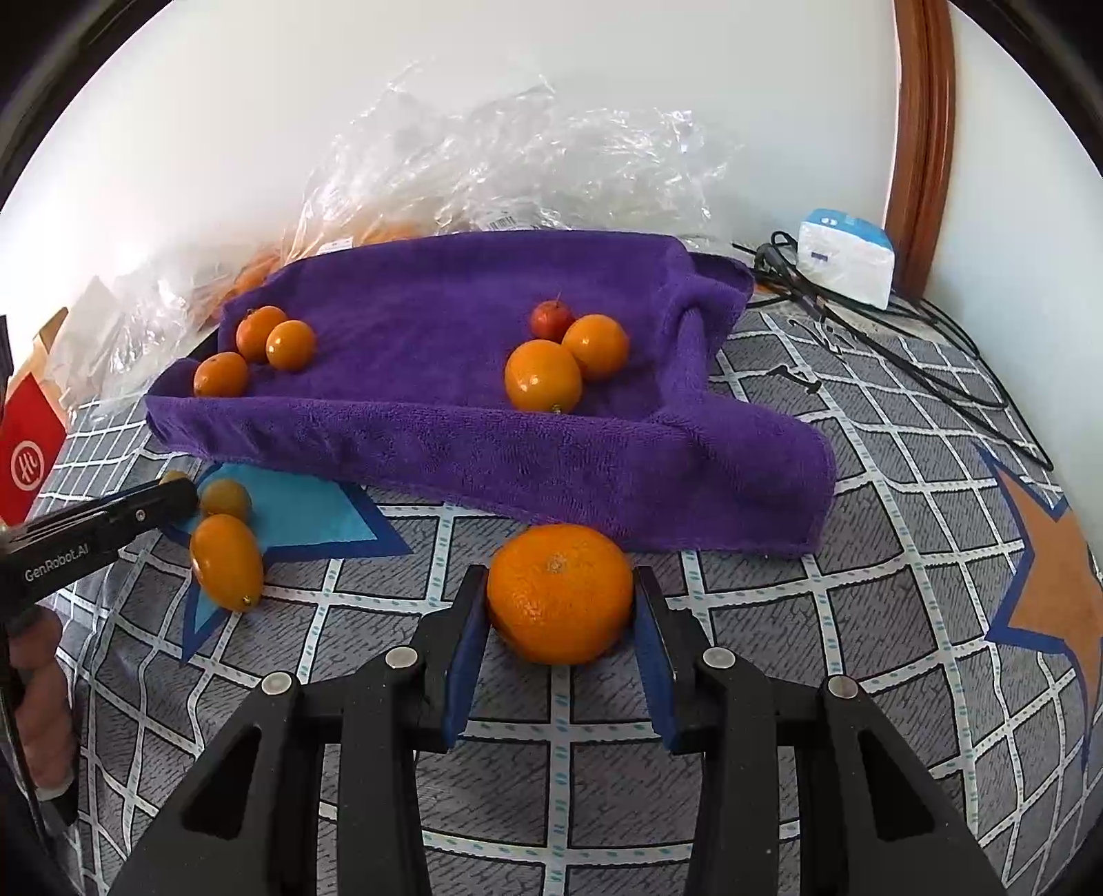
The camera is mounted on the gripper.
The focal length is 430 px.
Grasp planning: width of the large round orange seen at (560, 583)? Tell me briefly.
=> 0.037 m or so.
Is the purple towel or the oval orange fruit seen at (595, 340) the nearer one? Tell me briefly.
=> The purple towel is nearer the lens.
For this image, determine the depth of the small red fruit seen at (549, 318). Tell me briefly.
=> It's 0.210 m away.
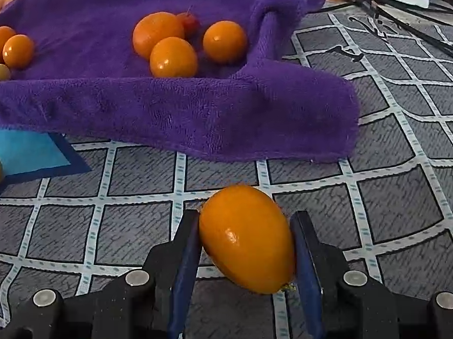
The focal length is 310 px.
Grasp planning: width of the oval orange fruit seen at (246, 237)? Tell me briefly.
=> 0.029 m or so.
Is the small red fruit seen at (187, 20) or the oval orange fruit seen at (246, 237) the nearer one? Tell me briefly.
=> The oval orange fruit is nearer the lens.
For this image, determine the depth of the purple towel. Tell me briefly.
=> It's 0.157 m away.
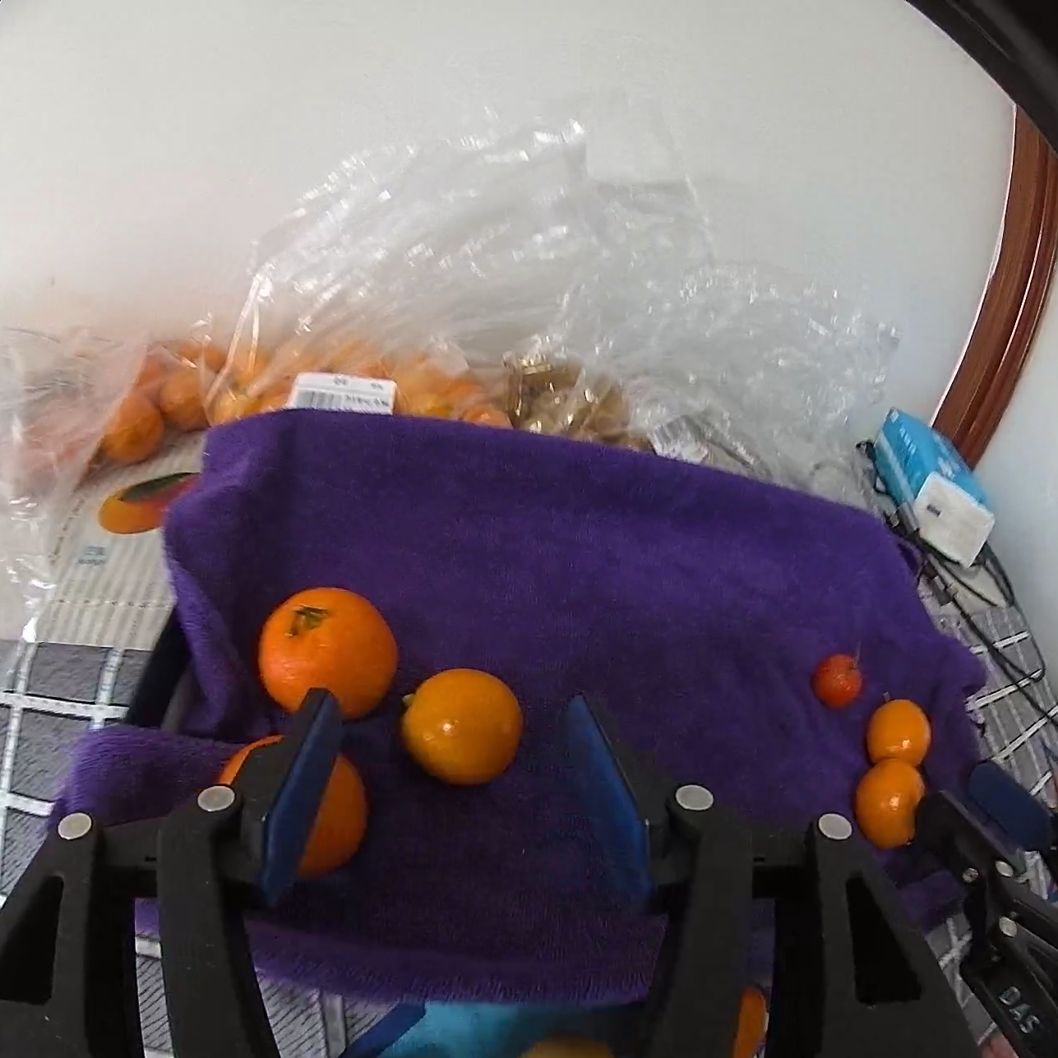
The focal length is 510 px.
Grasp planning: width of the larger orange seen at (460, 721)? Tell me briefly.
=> 0.033 m or so.
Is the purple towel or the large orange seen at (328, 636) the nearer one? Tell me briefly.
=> The large orange is nearer the lens.
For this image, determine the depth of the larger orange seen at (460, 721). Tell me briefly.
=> It's 0.132 m away.
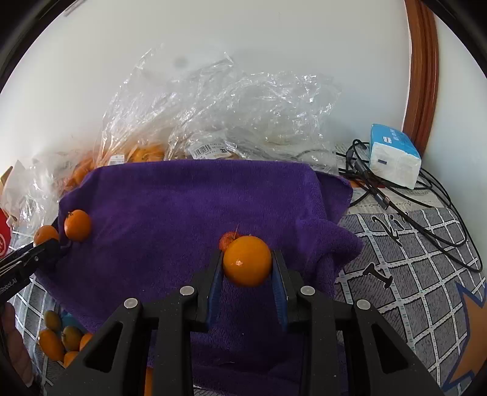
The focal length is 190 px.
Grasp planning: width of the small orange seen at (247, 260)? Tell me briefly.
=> 0.028 m or so.
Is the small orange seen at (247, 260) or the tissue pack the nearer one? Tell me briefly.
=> The small orange is nearer the lens.
